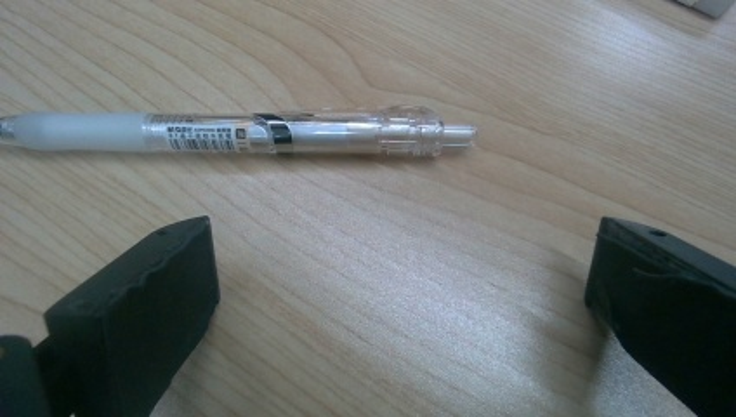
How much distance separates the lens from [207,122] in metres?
0.110

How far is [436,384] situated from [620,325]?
0.041 m

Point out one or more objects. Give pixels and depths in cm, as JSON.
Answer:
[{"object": "pen", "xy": [287, 134], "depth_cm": 10.8}]

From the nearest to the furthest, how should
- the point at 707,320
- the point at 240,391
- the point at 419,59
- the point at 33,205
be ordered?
the point at 707,320
the point at 240,391
the point at 33,205
the point at 419,59

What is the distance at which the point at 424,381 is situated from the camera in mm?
88

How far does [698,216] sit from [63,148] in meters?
0.186

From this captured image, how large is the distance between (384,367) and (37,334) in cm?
8.3

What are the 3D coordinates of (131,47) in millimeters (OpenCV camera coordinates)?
(-87, -59, 137)

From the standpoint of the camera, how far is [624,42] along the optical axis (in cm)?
13.8

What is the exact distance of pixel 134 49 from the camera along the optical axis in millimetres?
137

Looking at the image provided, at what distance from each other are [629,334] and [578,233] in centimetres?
3.7

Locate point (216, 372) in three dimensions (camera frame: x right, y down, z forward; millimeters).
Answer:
(-36, 39, 89)

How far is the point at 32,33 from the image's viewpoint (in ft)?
0.460

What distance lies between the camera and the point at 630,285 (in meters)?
0.071

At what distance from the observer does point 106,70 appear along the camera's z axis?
132 mm

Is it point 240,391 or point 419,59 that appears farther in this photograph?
point 419,59

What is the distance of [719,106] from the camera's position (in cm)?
12.4

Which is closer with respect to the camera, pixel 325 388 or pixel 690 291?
pixel 690 291
